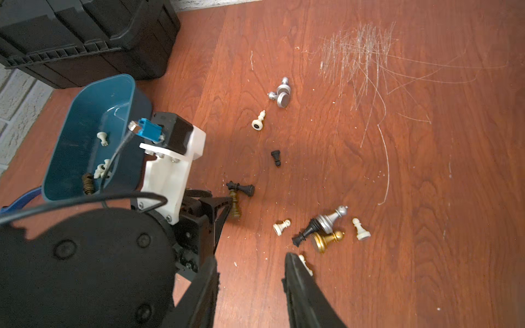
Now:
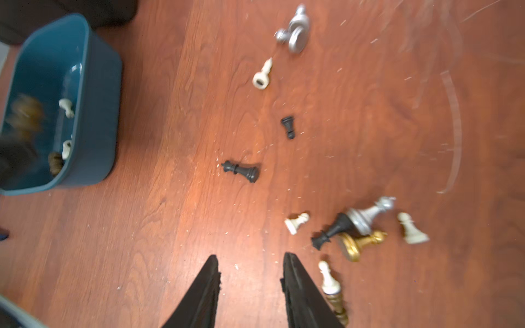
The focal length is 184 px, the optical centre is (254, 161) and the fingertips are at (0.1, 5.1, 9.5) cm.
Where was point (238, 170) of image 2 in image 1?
[239, 187]
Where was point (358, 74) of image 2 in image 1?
[324, 123]
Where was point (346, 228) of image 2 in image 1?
[316, 229]
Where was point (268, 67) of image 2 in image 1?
[263, 115]
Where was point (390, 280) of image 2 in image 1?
[348, 268]
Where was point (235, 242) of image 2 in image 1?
[235, 244]
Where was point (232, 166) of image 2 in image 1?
[234, 185]
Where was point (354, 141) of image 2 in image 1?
[322, 169]
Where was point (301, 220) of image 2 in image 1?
[285, 225]
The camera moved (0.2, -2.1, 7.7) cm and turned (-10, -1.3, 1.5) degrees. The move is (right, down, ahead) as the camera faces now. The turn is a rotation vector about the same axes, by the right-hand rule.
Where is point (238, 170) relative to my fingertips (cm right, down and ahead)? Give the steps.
Same point in image 1: (239, 187)
Lens distortion: small, but non-square pixels can throw off triangulation
Depth ~ 21.4 cm
Right of the camera = (x - centre x) * depth / focal length = (238 - 254) * 21.4 / 184 = -1.9 cm
Down from the camera = (y - centre y) * depth / focal length = (170 - 161) * 21.4 / 184 = 1.0 cm
Offset = (right, down, depth) - fingertips = (-1.9, 1.0, 21.4) - (0.1, 5.1, 9.5) = (-2.0, -4.1, 11.9) cm
If I closed now, would that point be between the fingertips? no
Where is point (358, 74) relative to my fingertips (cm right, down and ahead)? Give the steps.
Same point in image 1: (324, 123)
Lens distortion: small
Corrected for the turn = (324, 123) rotated by (10, 1.3, -1.5) degrees = (331, 85)
Parallax in x = 331 - 358 = -27 px
Pixels from centre = 331 - 254 = 77 px
Depth = (focal length * move right - pixels from centre * move ahead) / parallax = (184 * 0.2 - 77 * 7.7) / (-27) = (36.8 - 592.9) / (-27) = -556.1 / (-27) = 20.6 cm
Right of the camera ~ 11.7 cm
Down from the camera ~ -9.1 cm
Offset = (right, down, depth) - fingertips = (11.7, -9.1, 20.6) - (0.1, 5.1, 9.5) = (11.6, -14.2, 11.1) cm
If I closed now, would that point be between the fingertips? no
